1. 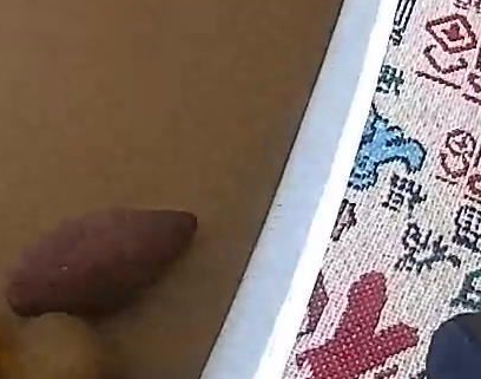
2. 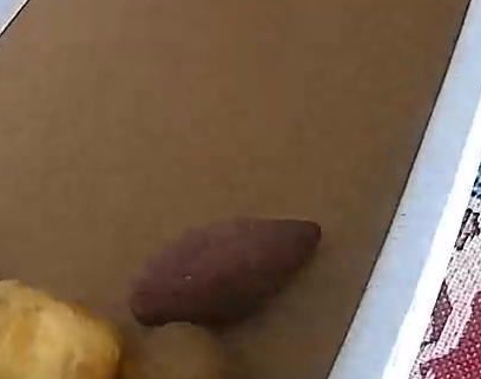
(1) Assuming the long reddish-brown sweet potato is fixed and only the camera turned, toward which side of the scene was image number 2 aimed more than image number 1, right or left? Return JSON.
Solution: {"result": "left"}
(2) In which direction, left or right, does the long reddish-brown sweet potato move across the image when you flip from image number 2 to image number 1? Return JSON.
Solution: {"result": "left"}
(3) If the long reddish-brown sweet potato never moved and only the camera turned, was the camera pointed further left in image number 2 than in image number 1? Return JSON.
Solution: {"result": "yes"}
